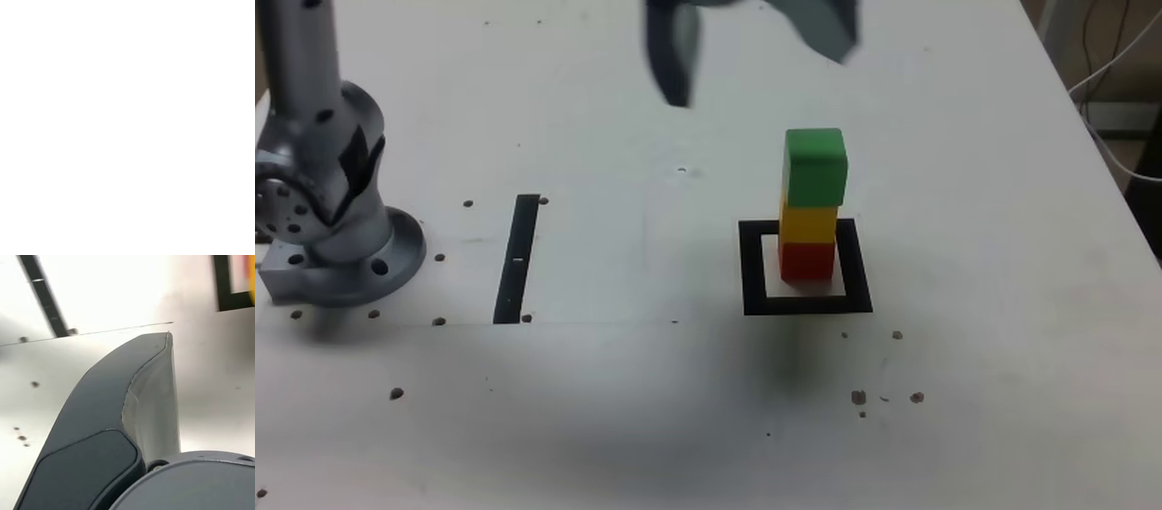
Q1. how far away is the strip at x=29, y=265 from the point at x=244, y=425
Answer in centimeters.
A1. 32.5 cm

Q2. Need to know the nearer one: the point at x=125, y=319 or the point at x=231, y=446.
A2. the point at x=125, y=319

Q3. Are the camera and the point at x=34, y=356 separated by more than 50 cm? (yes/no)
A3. no

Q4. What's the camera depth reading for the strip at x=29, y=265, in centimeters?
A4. 30.6 cm

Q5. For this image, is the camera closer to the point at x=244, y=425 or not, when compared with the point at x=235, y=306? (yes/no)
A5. no

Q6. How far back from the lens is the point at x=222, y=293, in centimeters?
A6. 28.4 cm

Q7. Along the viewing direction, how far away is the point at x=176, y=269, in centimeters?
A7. 27.9 cm

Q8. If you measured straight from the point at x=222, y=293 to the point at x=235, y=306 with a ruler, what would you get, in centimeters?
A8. 2.1 cm

